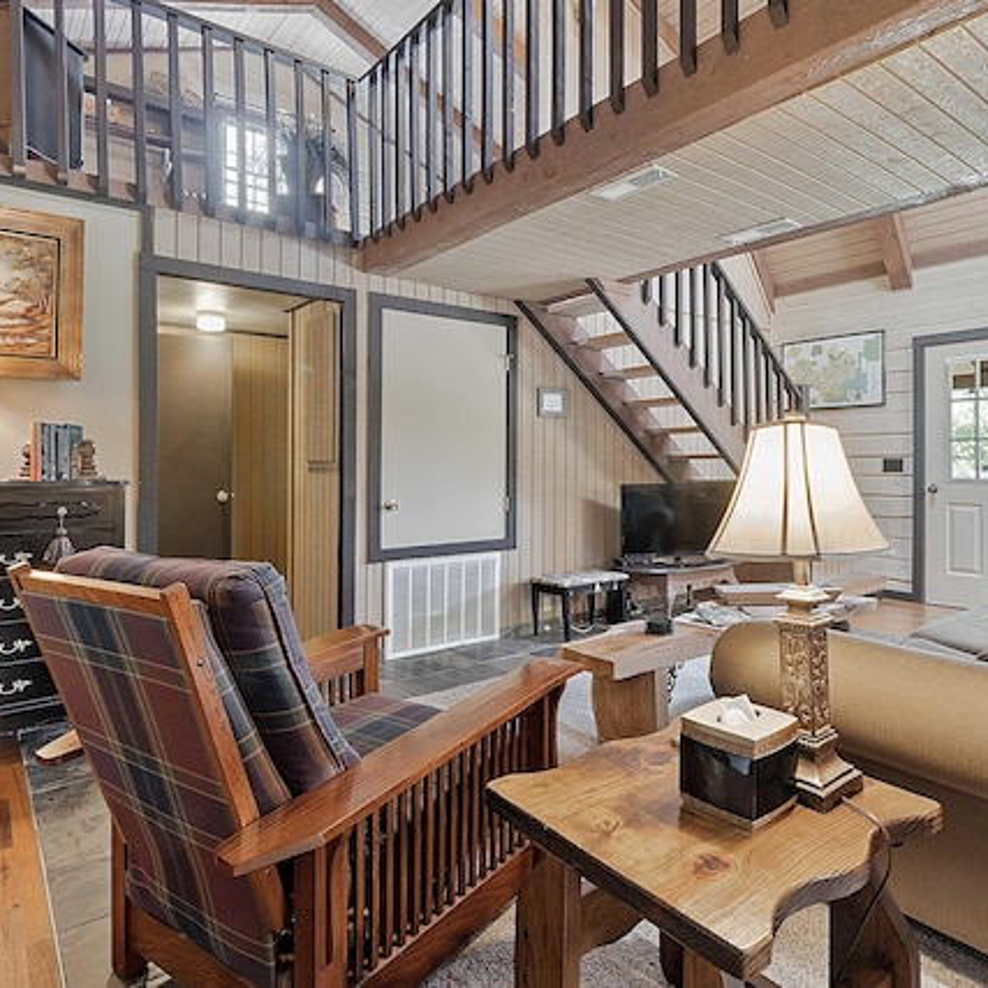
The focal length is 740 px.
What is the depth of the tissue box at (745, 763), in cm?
117.6
